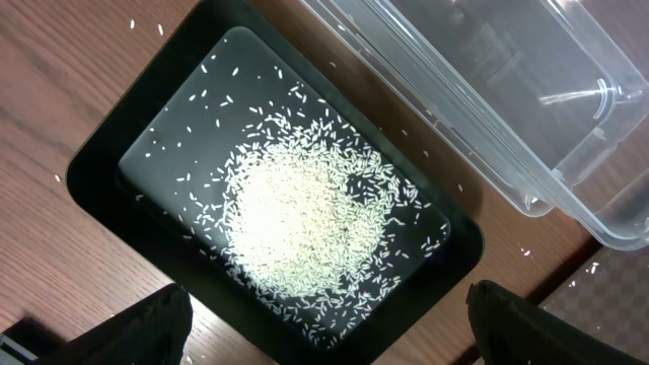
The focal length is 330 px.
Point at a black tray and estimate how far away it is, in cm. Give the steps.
Pixel: (102, 194)
Edges: (138, 80), (403, 333)
Apparent size = sqrt((403 - 138)^2 + (333 - 80)^2) = 366 px
Physical size ≈ 27.9 cm
Distance = focal length * physical size / apparent size = 330 * 27.9 / 366 = 25.2 cm
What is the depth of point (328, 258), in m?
0.29
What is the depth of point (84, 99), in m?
0.26
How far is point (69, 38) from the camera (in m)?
0.25
